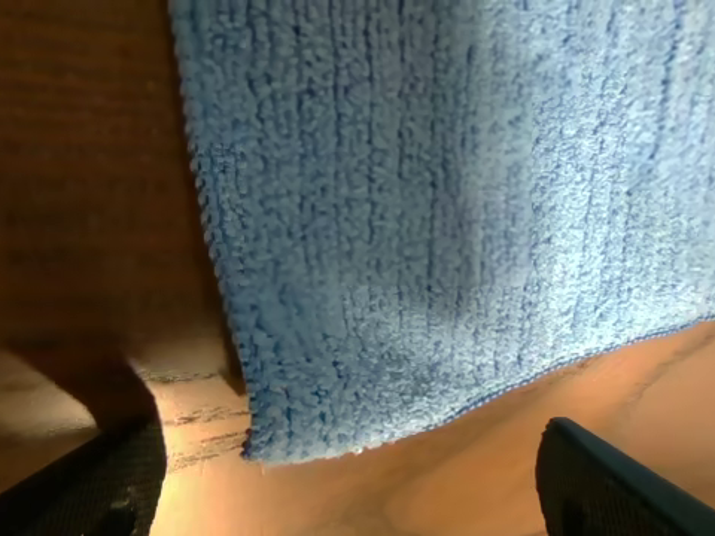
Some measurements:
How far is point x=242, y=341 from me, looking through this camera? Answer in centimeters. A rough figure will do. About 9 cm
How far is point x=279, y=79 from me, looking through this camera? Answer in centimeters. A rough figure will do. About 8 cm
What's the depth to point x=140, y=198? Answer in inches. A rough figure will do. About 3 in
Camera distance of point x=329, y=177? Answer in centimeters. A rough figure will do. About 9 cm
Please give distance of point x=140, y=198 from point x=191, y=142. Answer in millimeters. About 13 mm
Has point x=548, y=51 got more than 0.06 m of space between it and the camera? Yep
